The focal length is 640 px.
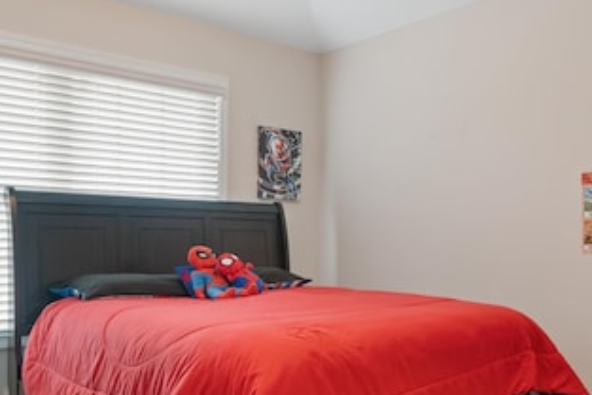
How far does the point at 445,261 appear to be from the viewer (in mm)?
3726

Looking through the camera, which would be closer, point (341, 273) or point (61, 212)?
point (61, 212)

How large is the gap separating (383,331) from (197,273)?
156 cm

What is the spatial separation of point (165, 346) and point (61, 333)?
3.17ft

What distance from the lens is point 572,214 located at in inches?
120

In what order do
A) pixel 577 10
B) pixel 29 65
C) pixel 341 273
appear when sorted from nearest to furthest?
pixel 577 10 < pixel 29 65 < pixel 341 273

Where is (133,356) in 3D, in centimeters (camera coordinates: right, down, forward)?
(-53, 54, 226)

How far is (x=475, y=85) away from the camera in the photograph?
11.8 ft

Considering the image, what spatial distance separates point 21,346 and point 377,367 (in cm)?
202

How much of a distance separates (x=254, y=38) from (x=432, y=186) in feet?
5.33

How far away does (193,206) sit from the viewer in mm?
4018

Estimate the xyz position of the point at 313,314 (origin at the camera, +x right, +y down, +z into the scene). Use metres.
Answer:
(0.07, 0.45, 2.44)

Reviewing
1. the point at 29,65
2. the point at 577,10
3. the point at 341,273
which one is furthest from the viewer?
the point at 341,273

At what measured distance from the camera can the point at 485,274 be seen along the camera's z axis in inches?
137

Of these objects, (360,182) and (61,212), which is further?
(360,182)

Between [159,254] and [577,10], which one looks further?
[159,254]

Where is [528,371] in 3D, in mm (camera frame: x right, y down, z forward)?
(932, 701, 2436)

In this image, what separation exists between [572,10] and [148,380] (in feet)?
8.48

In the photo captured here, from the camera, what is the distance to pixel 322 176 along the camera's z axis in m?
4.78

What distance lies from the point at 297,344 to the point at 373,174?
8.27ft

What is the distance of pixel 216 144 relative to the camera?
14.3ft

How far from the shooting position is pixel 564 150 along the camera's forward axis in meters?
3.09

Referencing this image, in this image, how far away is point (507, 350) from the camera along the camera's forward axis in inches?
94.9
